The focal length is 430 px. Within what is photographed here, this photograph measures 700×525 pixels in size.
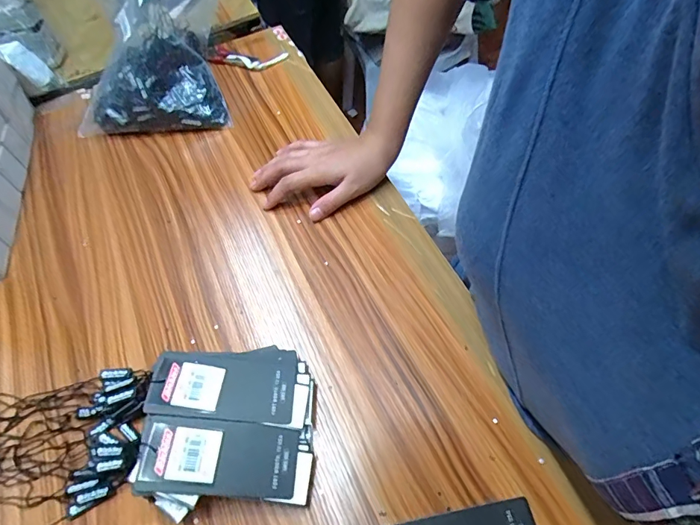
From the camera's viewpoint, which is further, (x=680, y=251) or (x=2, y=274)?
(x=2, y=274)

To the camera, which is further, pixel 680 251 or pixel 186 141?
pixel 186 141

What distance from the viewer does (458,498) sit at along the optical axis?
0.316 meters

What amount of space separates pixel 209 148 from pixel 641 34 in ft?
1.617

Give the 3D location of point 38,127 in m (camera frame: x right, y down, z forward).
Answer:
(-0.412, -0.179, 0.567)

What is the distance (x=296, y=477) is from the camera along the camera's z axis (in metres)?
0.317

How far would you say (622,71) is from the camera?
16.8 cm

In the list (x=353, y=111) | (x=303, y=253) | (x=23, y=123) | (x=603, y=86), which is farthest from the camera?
(x=353, y=111)

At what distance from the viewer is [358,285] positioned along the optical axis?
41.4 cm

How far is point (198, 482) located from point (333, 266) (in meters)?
0.217

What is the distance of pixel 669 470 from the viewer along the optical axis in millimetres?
176

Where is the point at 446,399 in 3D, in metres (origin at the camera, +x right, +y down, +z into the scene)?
(0.080, 0.114, 0.357)

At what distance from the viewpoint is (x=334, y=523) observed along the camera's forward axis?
0.313 metres

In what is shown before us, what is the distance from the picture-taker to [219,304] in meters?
0.416

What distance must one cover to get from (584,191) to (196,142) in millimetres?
481

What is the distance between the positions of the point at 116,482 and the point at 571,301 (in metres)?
0.351

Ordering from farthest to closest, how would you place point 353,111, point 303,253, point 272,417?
point 353,111 > point 303,253 > point 272,417

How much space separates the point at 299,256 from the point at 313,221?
4.2 centimetres

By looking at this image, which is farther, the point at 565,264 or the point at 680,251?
the point at 565,264

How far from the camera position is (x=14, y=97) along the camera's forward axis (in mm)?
534

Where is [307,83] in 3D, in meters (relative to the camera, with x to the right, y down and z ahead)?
(-0.060, -0.250, 0.598)

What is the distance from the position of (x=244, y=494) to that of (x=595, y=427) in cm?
23.2

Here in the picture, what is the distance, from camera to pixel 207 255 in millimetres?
441
